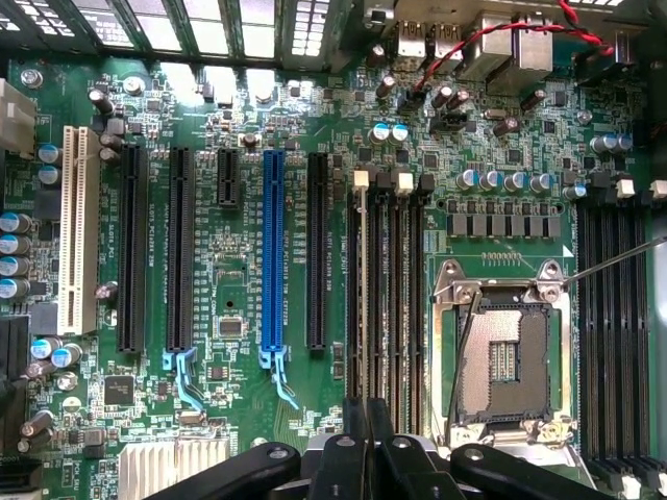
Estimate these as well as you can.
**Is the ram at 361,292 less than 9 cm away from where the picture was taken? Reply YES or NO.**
NO

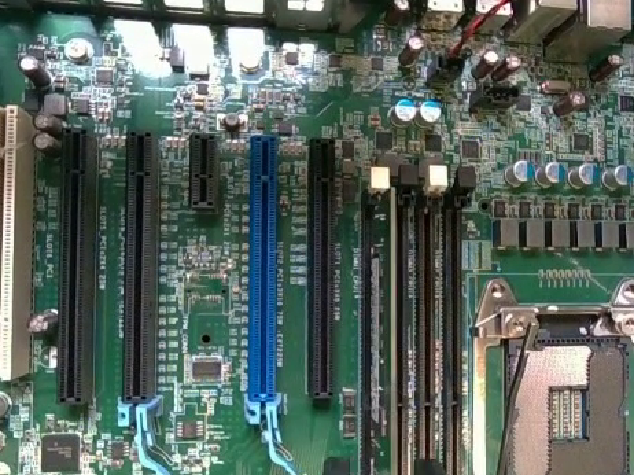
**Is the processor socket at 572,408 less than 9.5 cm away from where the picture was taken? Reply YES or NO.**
NO

